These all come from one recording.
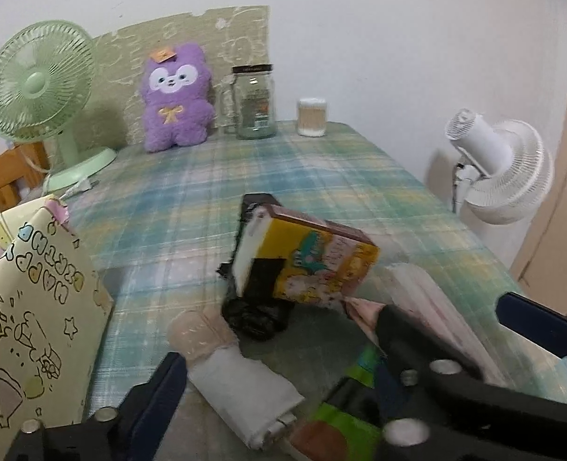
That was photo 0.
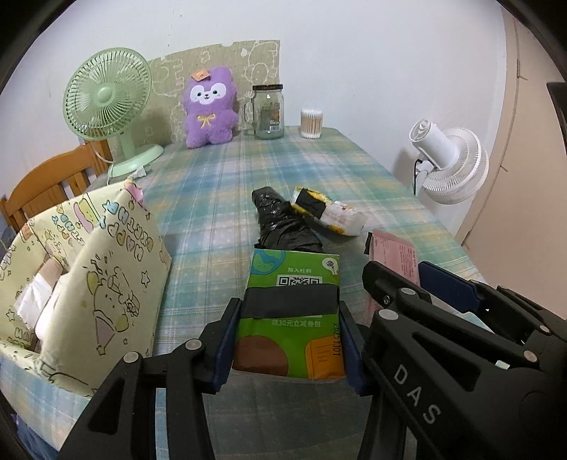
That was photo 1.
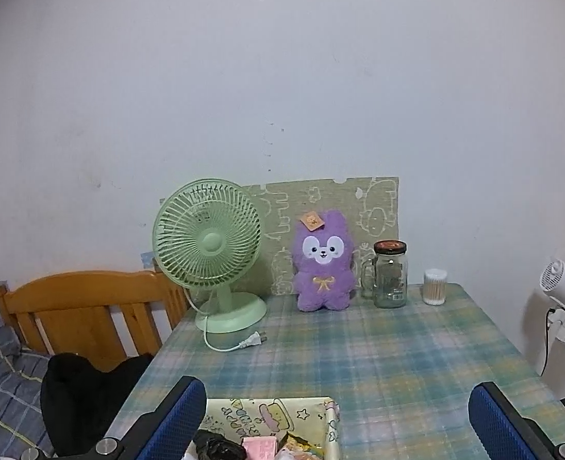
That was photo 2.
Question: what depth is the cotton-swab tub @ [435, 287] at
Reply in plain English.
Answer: 0.640 m or so.

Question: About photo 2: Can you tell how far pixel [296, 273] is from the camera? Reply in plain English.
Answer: 0.736 m or so.

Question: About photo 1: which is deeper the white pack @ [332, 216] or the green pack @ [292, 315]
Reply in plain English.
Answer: The white pack sits farther back.

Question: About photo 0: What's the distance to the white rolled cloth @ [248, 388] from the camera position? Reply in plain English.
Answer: 0.124 m.

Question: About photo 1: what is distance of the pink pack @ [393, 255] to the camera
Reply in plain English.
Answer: Maybe 0.141 m.

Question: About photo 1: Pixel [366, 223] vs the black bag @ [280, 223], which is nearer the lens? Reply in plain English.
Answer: The black bag @ [280, 223] is in front.

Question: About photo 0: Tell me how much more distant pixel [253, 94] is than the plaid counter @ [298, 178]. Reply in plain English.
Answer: Approximately 0.113 m.

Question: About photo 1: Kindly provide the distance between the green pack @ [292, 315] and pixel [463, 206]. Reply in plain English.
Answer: About 1.301 m.

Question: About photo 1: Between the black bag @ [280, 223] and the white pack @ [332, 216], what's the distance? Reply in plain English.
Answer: roughly 0.049 m

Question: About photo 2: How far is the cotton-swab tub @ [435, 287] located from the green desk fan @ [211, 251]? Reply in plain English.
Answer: They're about 0.483 m apart.

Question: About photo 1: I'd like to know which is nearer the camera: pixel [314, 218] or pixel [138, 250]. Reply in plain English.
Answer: Pixel [138, 250] sits closer.

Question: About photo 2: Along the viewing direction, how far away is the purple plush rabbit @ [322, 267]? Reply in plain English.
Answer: Its depth is about 0.682 m.

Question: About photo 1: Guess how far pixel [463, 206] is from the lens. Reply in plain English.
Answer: About 0.904 m.

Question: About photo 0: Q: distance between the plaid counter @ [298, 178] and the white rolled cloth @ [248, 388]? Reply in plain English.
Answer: It's about 0.277 m.

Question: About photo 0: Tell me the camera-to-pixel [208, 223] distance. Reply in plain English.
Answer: 0.278 m, roughly.

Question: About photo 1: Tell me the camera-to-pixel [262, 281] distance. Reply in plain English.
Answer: Depth: 0.113 m.

